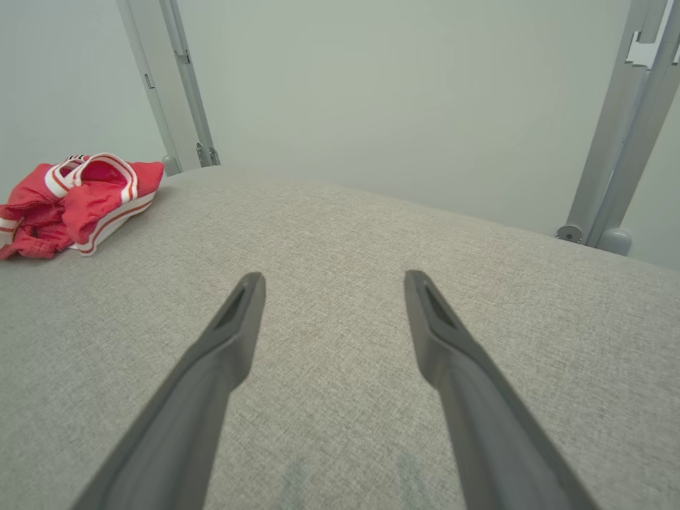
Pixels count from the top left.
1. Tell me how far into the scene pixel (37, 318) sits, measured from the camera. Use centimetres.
Roughly 25.7 cm
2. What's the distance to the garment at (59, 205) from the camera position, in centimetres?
Roughly 33.9 cm
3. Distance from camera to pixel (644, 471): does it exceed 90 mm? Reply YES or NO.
YES
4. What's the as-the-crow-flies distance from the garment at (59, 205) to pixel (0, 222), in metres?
Roughly 0.052 m
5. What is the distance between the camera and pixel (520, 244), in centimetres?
Roughly 30.2 cm
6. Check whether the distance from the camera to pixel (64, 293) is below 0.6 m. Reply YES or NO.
YES
